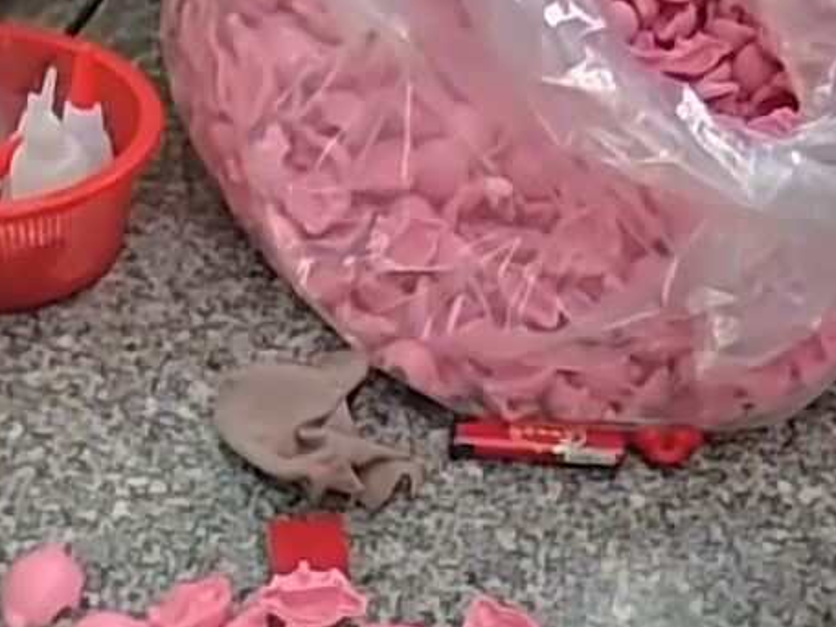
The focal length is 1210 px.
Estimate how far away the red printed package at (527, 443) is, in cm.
52.7
